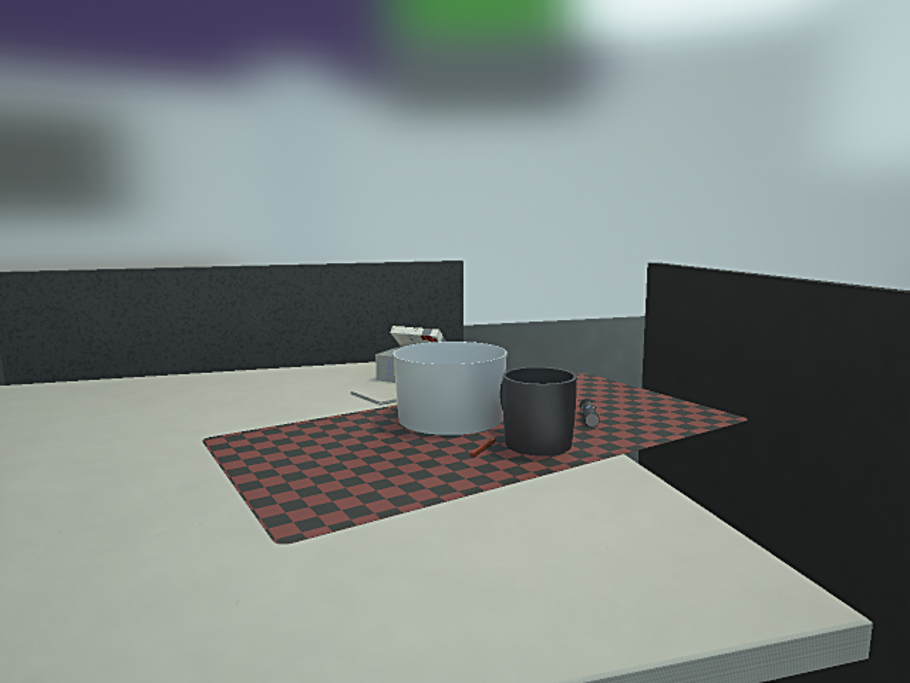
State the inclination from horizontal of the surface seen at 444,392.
87 degrees
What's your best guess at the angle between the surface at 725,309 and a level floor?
90 degrees
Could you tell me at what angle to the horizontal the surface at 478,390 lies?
87 degrees
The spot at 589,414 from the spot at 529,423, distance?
13 centimetres
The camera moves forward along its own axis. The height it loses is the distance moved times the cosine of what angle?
79 degrees
